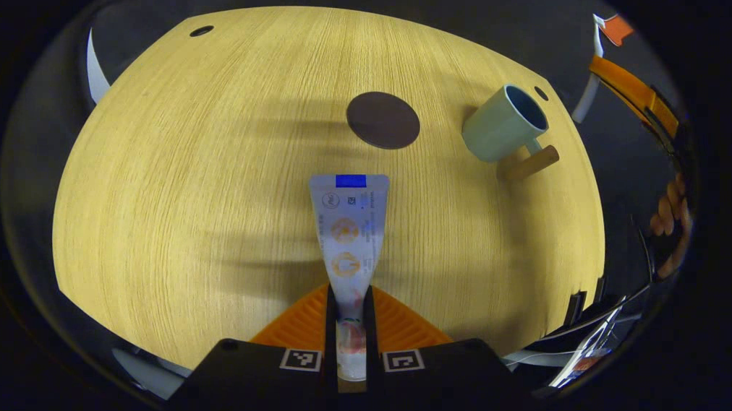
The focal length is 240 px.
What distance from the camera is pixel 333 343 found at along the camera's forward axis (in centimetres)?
9.0

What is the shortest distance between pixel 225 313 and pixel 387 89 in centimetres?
37.5

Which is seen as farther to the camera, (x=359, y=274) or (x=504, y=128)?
(x=504, y=128)

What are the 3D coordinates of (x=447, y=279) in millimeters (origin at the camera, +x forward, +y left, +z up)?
(236, -91, -94)

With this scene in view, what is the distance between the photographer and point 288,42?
289 millimetres

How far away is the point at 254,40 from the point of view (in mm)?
279

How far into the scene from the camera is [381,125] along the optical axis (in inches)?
10.65

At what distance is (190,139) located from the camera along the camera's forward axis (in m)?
0.21

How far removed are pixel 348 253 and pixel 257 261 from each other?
4.63 inches

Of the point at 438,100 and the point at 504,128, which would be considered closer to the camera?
the point at 504,128

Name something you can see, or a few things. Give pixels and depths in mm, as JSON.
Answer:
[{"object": "dark round coaster", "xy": [382, 120], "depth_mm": 273}, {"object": "wooden desktop", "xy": [190, 199], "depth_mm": 194}, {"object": "pale green cup", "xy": [505, 123], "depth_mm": 227}, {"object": "toothpaste tube", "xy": [349, 235], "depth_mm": 128}]

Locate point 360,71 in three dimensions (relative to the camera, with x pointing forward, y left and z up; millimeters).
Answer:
(295, 4, 228)

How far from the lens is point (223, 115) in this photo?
0.23 meters

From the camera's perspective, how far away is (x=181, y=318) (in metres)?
0.15

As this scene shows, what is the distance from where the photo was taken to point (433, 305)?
223mm

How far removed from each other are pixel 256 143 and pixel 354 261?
190 mm

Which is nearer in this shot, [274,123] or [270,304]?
[270,304]

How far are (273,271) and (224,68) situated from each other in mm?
341
